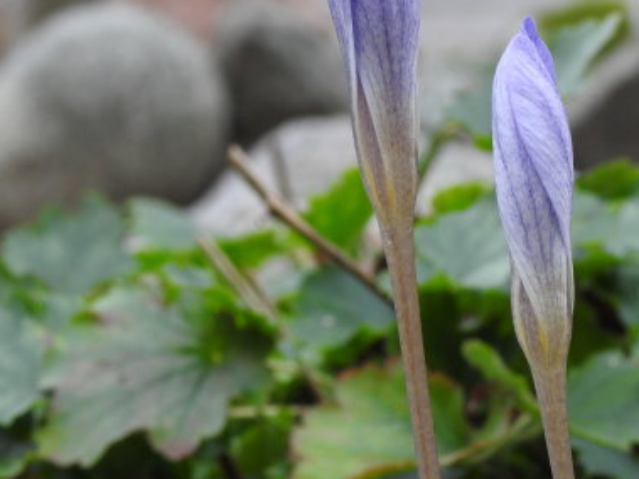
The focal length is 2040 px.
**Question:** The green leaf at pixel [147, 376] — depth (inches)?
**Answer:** approximately 16.3in

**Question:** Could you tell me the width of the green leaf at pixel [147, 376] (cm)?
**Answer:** approximately 5.0cm

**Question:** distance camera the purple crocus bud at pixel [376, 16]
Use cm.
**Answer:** approximately 31.3cm

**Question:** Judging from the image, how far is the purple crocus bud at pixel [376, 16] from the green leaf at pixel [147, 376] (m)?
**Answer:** approximately 0.134m

